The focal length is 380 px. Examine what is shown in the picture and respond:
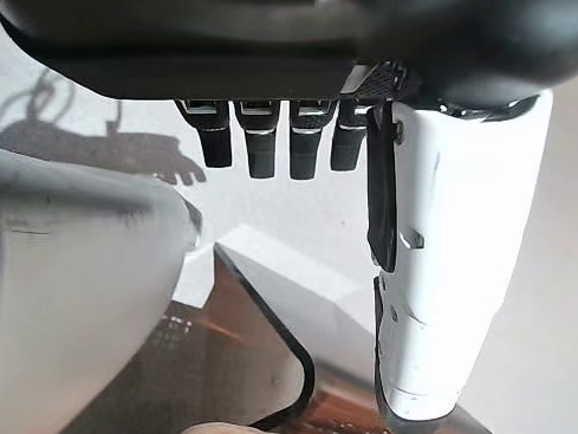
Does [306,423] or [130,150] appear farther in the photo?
[130,150]

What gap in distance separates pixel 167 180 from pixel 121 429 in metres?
0.36

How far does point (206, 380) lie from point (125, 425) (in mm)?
124

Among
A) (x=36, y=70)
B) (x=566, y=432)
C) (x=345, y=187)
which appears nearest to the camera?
(x=36, y=70)

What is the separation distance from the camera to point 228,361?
2.086ft

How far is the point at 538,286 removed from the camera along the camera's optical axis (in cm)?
112.4

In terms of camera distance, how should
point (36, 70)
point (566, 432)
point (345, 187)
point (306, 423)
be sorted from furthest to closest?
point (566, 432) → point (345, 187) → point (36, 70) → point (306, 423)

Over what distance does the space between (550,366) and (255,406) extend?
0.96 metres

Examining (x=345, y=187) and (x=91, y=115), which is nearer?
(x=91, y=115)

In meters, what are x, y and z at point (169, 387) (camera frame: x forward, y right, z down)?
(0.590, -0.180, 0.256)

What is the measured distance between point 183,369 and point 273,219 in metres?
0.28

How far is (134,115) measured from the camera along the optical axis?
57.1 cm

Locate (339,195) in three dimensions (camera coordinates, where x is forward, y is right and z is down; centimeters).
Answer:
(75.1, 9.9, -4.2)

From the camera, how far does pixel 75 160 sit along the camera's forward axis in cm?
53.4

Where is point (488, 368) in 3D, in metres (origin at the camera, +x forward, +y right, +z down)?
(1.008, 0.513, 0.388)

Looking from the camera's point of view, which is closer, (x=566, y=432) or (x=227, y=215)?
(x=227, y=215)

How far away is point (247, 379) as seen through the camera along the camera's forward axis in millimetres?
651

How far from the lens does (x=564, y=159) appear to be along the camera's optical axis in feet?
3.92

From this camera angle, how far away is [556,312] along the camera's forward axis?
1164mm

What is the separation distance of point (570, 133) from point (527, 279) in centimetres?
50.6

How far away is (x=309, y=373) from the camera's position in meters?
0.29

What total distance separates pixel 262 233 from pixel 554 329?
1.01 m

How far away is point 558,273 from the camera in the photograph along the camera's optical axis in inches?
46.14
